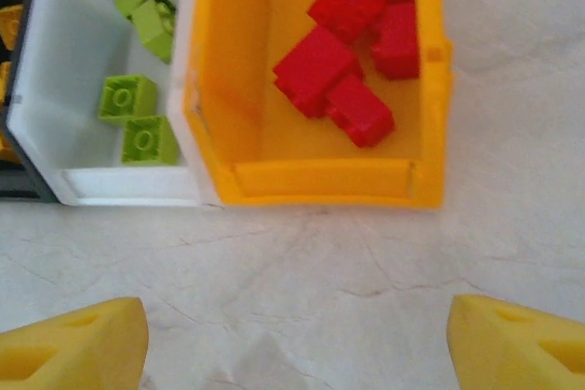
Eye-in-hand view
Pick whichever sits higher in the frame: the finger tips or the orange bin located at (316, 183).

The orange bin located at (316, 183) is higher in the frame.

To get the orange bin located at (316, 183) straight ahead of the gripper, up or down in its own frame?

Go down.

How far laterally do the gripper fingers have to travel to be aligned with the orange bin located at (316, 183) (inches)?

Something like 0.5 in right.

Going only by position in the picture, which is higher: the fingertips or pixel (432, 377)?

In the picture, the fingertips appear higher than pixel (432, 377).

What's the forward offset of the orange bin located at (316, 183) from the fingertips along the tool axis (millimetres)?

120 mm forward.

